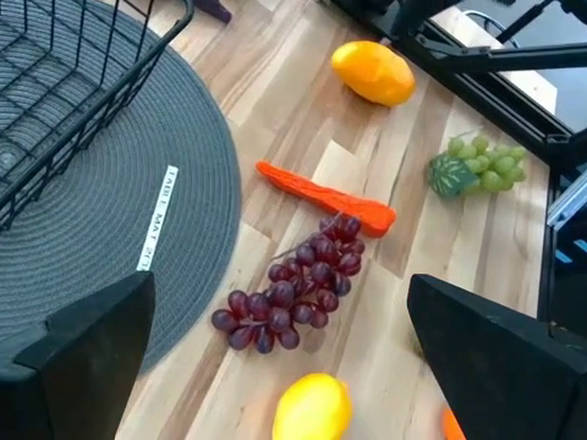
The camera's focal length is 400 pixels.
[request] How far above or below the gripper's pointing line is the yellow lemon at (313, 416) in the wrist camera image? Report lengths in inches. Tell me briefly.
[reply] Estimate: 6.7 inches down.
[request] What distance is the green fruit at (454, 144) from the camera at? Report lengths in inches. Tell me briefly.
[reply] Its depth is about 18.0 inches.
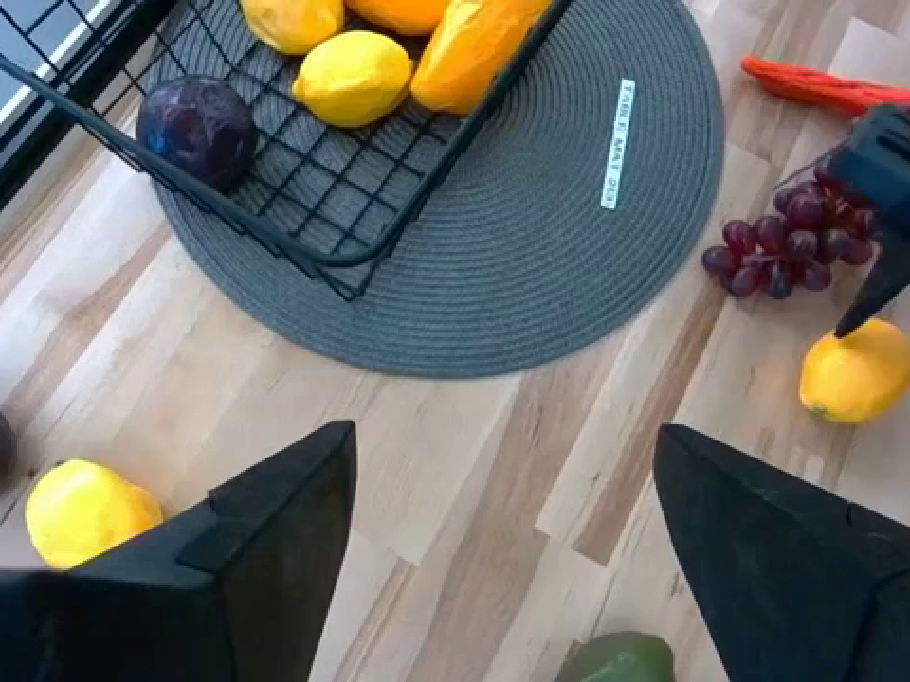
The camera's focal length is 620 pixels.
[request] How far above or below the gripper's pointing line is the yellow lemon at (90, 510) in the wrist camera image? Report lengths in inches. Tell me briefly.
[reply] Estimate: 4.5 inches down.
[request] What distance is the plum at (196, 116) from the camera at? Report lengths in inches. Tell me briefly.
[reply] Its depth is about 12.7 inches.
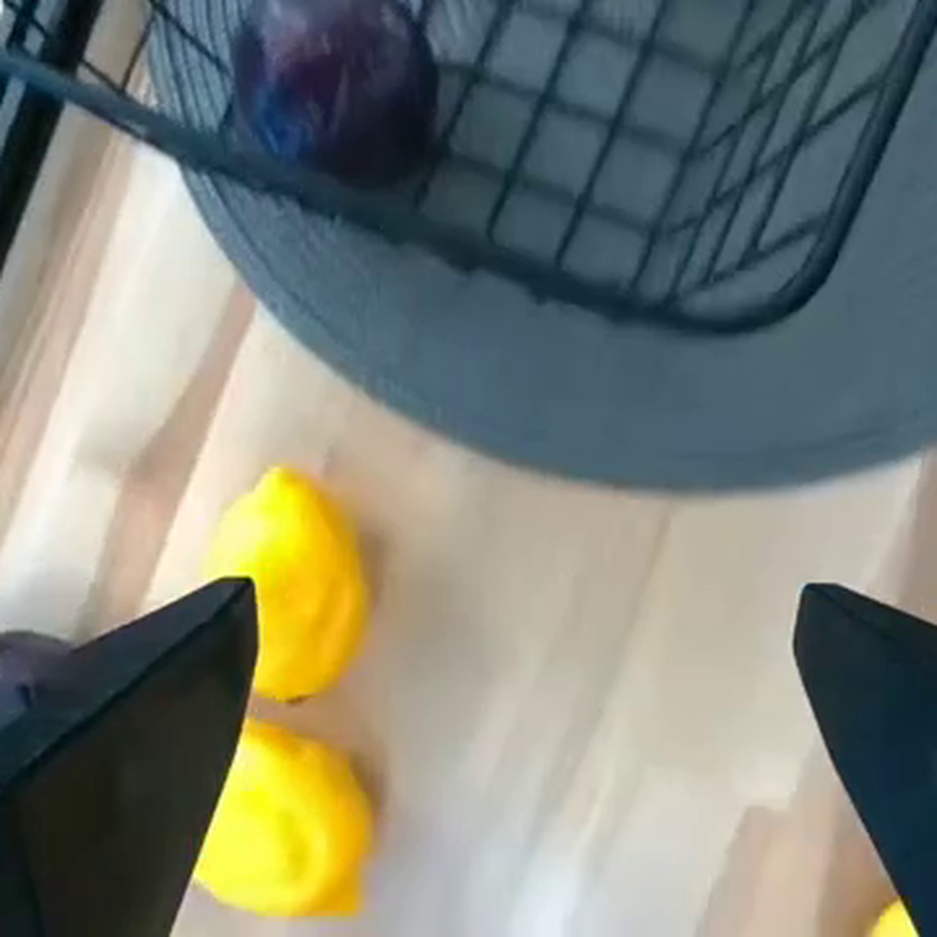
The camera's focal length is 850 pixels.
[request] How far above or below the gripper's pointing line is the yellow lemon at (287, 844) in the wrist camera image? Report lengths in inches. Tell me briefly.
[reply] Estimate: 5.1 inches down.
[request] What distance is the plum at (334, 55) from the camera at? Report lengths in inches. Tell me briefly.
[reply] Its depth is about 9.3 inches.
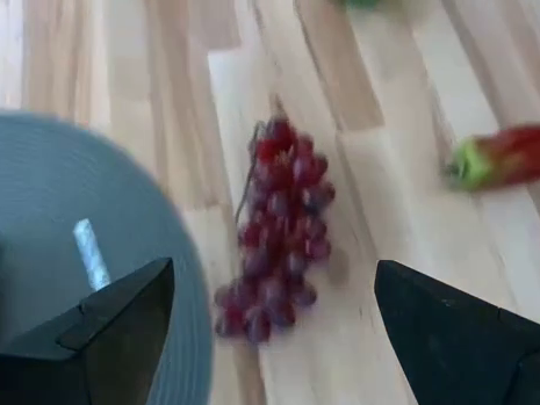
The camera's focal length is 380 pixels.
[request] What distance is the red pepper from the camera at? Report lengths in inches. Tell me briefly.
[reply] Its depth is about 10.1 inches.
